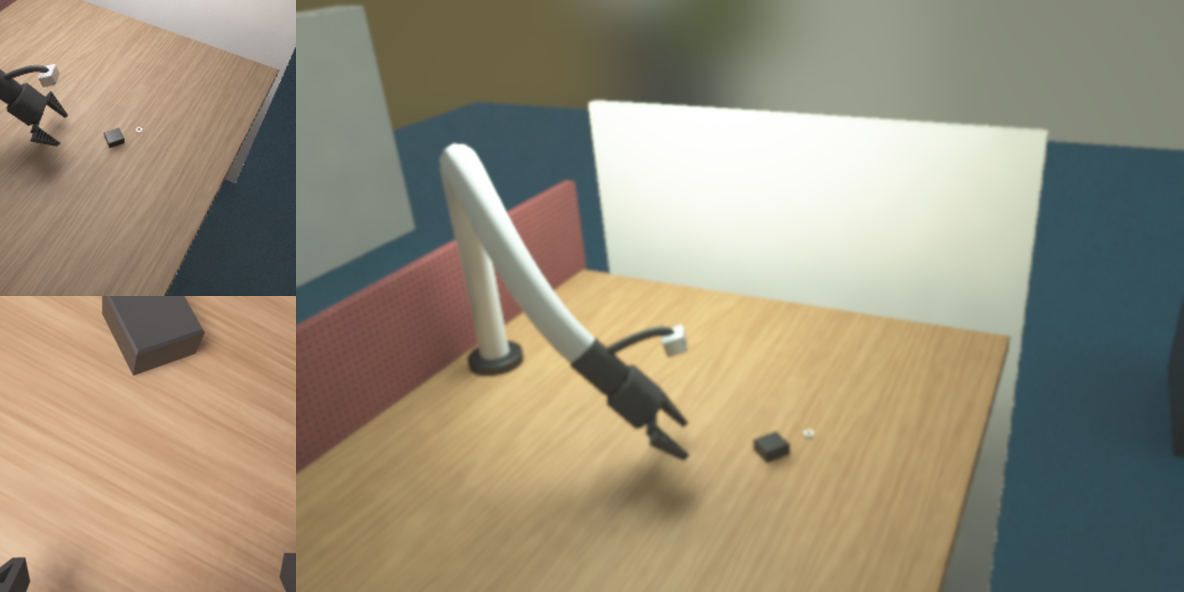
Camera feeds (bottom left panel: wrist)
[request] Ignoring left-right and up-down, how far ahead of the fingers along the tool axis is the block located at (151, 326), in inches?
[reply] 3 in in the pointing direction.
